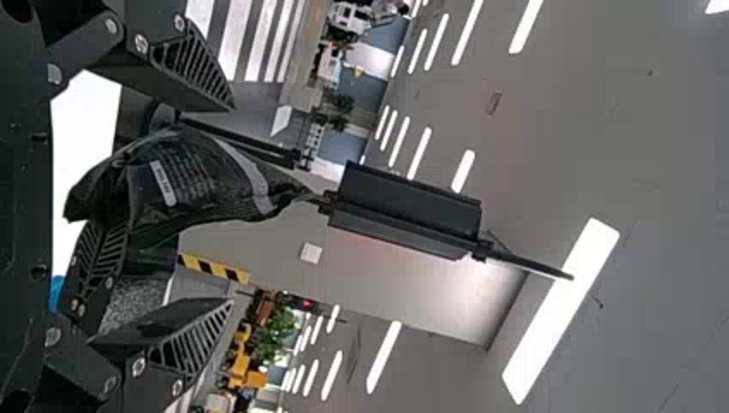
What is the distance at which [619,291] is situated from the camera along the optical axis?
1.88 m

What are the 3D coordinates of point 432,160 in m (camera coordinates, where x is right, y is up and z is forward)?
(1.020, 0.663, 5.666)

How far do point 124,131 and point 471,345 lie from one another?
2869 mm

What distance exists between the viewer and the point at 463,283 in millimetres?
2617

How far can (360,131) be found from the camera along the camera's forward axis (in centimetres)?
1034.7

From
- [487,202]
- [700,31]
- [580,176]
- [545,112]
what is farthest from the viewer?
[487,202]

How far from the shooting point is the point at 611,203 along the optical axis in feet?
6.93

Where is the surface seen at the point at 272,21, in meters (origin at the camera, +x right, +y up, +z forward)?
(-0.988, 1.950, 3.943)

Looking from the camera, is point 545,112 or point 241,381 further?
point 241,381

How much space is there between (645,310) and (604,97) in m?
1.42

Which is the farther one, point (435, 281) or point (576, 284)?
point (435, 281)

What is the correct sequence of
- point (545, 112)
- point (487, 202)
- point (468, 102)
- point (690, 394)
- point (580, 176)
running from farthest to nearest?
point (468, 102)
point (487, 202)
point (545, 112)
point (580, 176)
point (690, 394)

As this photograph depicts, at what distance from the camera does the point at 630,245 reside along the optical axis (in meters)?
1.90

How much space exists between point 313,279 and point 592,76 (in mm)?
2415

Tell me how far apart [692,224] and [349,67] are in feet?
30.79

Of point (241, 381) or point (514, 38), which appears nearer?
point (514, 38)

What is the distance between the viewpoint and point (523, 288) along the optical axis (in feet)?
8.60

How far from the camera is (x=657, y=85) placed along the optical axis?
203.9 cm

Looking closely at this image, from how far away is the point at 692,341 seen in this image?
4.890 ft

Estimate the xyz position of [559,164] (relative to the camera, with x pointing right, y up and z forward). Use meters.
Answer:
(1.403, 0.290, 2.675)

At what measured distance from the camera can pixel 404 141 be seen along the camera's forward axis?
793.7 centimetres

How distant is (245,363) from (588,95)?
28.652 feet

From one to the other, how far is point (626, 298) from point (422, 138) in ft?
16.73
